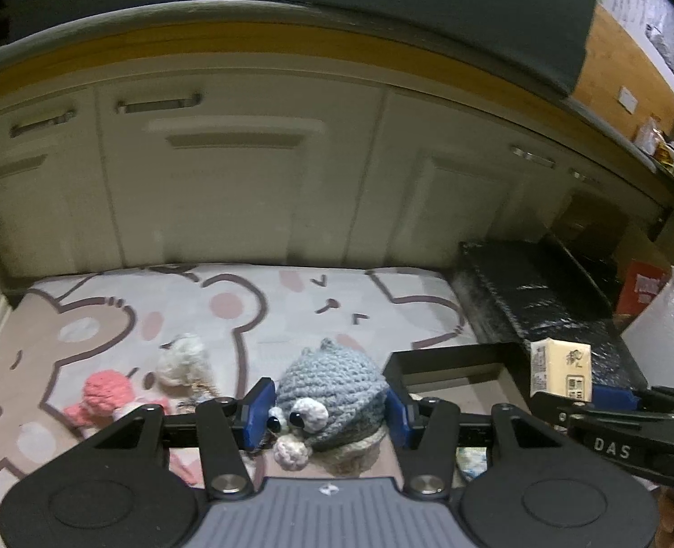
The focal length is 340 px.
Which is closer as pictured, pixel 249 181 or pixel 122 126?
pixel 122 126

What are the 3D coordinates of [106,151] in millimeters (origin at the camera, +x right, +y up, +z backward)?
(-285, 162, -326)

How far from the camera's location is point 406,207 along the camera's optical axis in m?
0.494

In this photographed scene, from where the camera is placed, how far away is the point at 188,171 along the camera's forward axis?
0.382 metres

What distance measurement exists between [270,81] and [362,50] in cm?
10.8

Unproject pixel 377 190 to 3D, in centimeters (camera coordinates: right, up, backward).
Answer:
(5.7, 11.9, -46.5)

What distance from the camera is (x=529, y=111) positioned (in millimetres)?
380

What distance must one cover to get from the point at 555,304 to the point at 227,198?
1.656 feet

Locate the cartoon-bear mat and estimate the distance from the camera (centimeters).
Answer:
(238,303), 43.9 centimeters

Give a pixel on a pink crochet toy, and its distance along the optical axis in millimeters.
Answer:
[103,395], 249 millimeters

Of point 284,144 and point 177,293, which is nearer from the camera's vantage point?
point 284,144

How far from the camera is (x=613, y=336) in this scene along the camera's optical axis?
0.405 m

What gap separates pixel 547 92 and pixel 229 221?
1.598 feet

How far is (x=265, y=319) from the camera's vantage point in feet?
1.407

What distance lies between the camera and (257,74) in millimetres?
320

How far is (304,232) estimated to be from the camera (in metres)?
0.488

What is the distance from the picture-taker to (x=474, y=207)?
0.516 m

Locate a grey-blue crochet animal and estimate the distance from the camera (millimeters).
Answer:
(329, 392), 120 millimeters

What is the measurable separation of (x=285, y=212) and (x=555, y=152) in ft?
1.520
